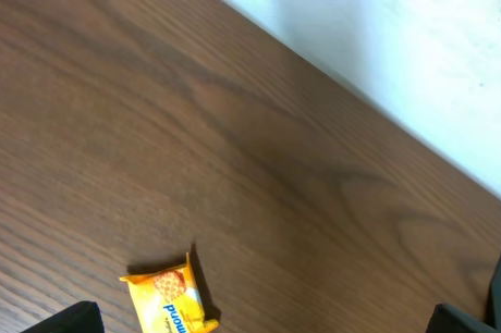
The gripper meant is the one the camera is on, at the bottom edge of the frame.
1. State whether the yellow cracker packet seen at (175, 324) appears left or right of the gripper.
left
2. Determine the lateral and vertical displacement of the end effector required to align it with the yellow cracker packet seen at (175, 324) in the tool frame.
7.1 cm to the left; 15.2 cm down
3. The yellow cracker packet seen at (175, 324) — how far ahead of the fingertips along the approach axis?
14.5 cm
